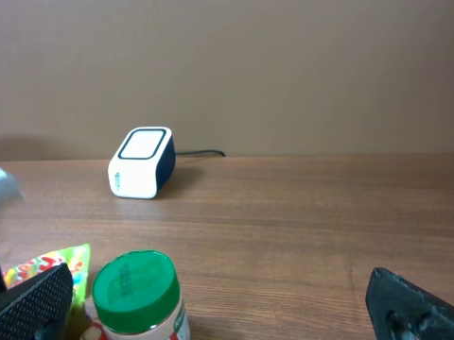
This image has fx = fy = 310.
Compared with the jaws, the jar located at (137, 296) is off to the left.
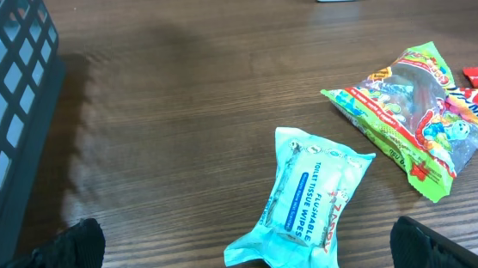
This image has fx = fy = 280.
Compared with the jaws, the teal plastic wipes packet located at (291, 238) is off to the right.
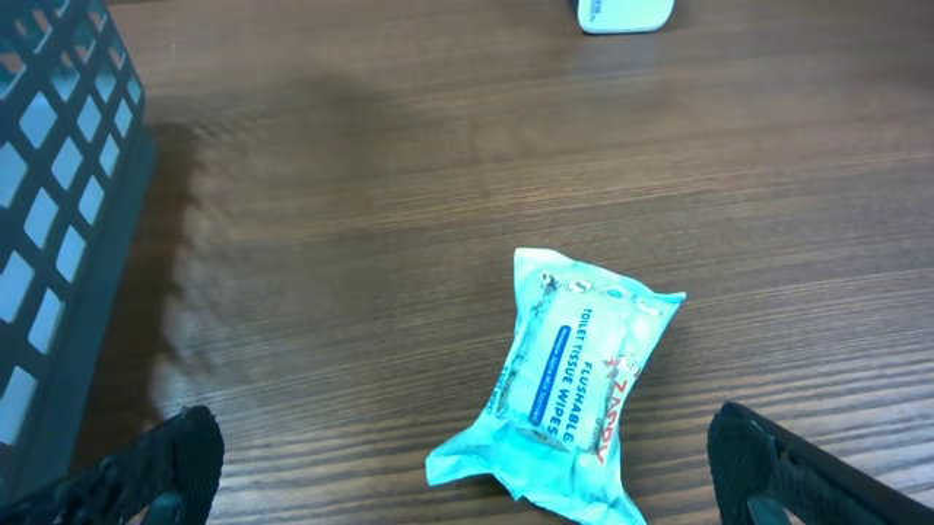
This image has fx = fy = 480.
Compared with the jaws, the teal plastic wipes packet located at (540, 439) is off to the right.
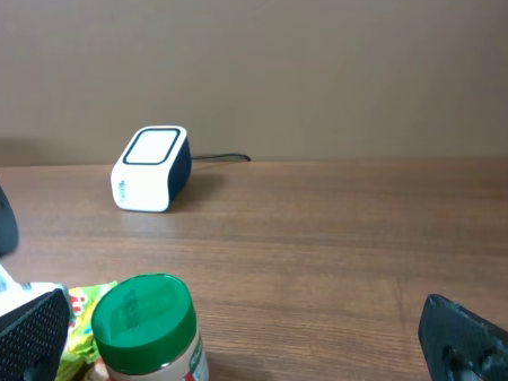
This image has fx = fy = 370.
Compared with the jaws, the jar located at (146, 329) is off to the left.
